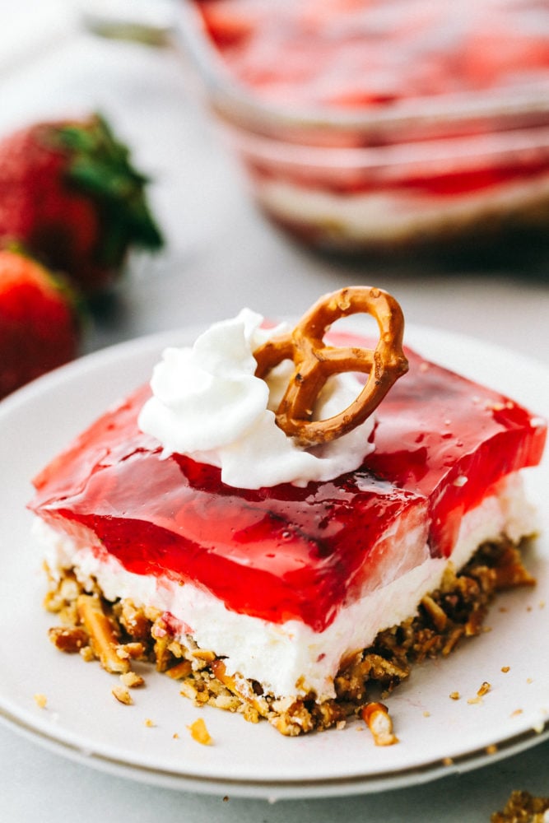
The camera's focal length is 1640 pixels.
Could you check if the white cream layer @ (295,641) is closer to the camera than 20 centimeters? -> No.
